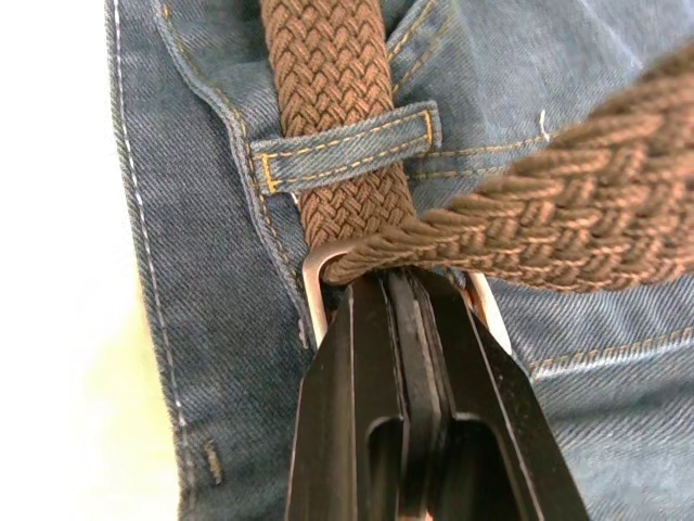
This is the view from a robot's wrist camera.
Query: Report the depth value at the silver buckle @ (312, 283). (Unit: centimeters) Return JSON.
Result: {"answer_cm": 9.5}
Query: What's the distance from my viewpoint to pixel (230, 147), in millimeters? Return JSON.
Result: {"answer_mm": 104}
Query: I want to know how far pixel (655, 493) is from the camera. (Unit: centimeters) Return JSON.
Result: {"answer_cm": 11.3}
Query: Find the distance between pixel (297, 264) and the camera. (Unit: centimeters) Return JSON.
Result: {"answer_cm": 10.6}
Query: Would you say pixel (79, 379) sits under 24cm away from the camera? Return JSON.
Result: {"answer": true}
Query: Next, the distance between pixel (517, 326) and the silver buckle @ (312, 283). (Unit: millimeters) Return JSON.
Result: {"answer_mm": 55}
